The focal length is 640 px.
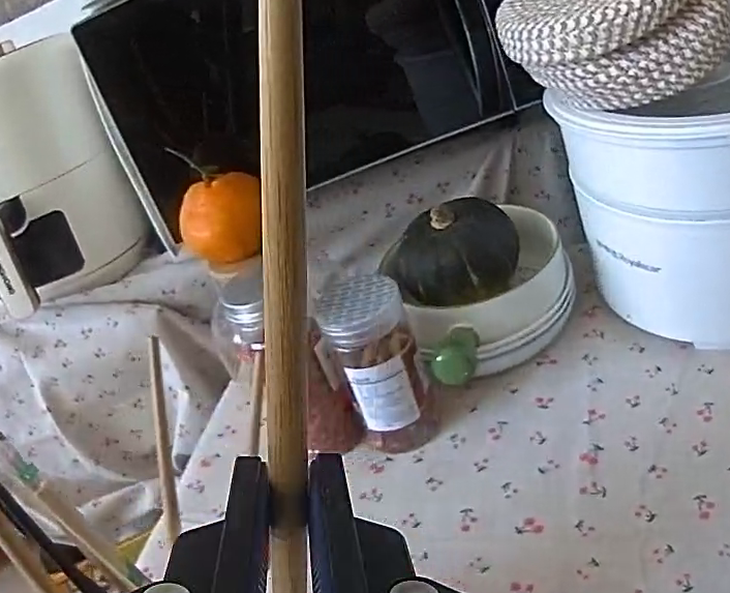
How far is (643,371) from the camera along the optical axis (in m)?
0.44

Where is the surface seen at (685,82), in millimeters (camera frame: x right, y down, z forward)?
(201, -131, 344)

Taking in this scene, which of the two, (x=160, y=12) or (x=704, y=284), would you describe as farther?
(x=160, y=12)

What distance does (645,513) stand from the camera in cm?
34.1

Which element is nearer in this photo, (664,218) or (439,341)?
(664,218)

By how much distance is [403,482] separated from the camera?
0.43 meters

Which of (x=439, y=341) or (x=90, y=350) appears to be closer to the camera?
(x=439, y=341)

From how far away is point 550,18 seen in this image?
1.181 ft

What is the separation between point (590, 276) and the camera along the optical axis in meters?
0.56

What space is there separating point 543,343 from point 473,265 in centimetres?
8.0

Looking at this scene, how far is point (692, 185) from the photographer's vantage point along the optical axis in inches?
14.01

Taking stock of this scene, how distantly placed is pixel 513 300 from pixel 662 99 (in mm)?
175

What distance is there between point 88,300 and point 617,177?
539 mm

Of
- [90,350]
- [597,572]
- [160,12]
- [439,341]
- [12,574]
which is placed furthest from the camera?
[12,574]

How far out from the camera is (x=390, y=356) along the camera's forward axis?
16.38 inches

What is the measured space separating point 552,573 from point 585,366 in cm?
17.8

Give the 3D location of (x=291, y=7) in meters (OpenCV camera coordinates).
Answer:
(-0.010, -0.043, 0.088)

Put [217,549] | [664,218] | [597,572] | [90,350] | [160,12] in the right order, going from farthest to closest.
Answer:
[90,350], [160,12], [664,218], [597,572], [217,549]

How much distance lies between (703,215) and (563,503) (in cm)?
20.1

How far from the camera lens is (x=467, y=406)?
1.550 feet

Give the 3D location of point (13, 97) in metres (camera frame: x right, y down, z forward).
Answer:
(-0.360, -0.212, 0.569)

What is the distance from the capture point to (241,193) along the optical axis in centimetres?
48.7

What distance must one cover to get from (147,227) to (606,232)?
0.52m
